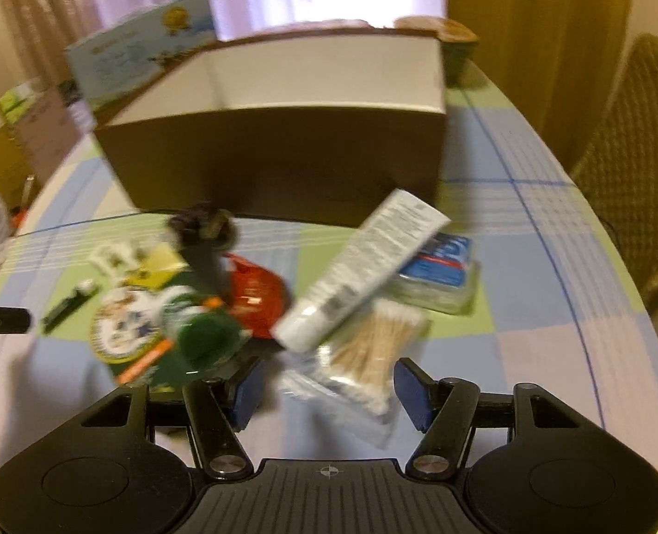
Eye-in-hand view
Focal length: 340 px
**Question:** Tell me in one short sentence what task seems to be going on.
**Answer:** The gripper seems to be about to pick up small items from the table, perhaps to put them in the box.

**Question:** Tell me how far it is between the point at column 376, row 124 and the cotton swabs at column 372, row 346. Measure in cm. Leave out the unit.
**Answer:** 14.6

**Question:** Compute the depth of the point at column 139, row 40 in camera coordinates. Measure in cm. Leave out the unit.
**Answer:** 42.9

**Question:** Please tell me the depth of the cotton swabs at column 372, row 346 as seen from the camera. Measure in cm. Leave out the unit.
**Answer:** 21.3

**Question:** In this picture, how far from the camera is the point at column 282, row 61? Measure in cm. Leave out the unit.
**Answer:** 41.6

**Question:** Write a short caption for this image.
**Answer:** Gripper over small household items beside an open box

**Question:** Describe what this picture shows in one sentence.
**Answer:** A black robotic gripper faces a table with a plaid cloth, where a white tube, a bag of wooden-looking sticks, a blue-labelled container and other small items lie in front of an open brown box.

